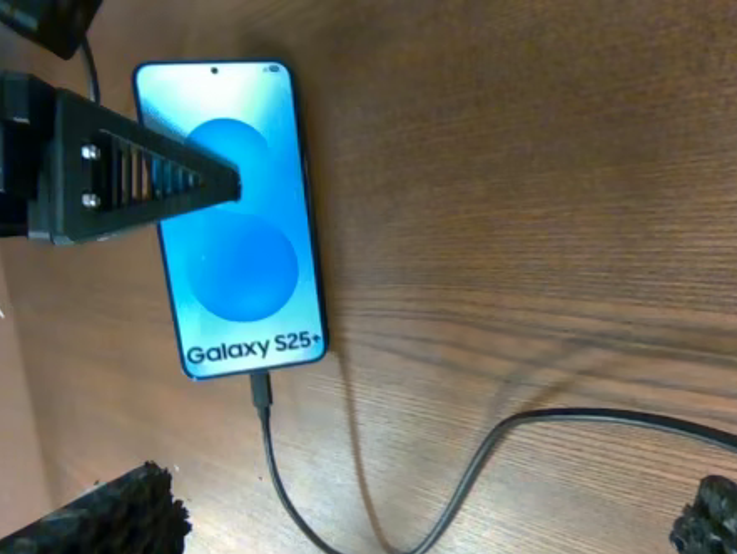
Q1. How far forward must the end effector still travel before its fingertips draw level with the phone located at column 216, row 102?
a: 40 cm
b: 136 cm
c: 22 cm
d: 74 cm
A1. c

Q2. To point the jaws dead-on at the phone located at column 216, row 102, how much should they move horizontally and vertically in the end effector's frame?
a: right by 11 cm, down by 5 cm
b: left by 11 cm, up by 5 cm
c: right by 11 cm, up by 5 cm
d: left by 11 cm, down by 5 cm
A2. b

